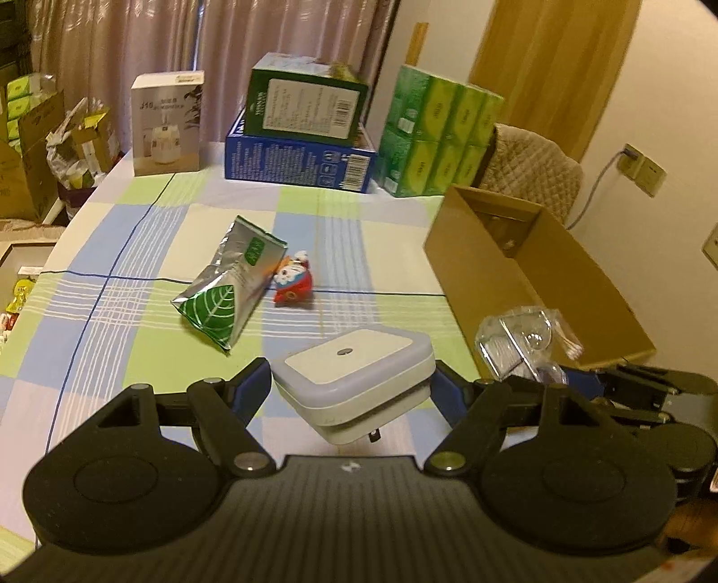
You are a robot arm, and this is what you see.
deeper object, the green box located at (310,106) vs the checked tablecloth located at (112,314) ... The green box.
the packet located at (521,341) distance from lens ... 20.6 centimeters.
farther one between the white square plug-in night light located at (355,375) and the white humidifier box located at (166,123) ... The white humidifier box.
the blue box located at (301,157) distance from lens ... 57.9 centimeters.
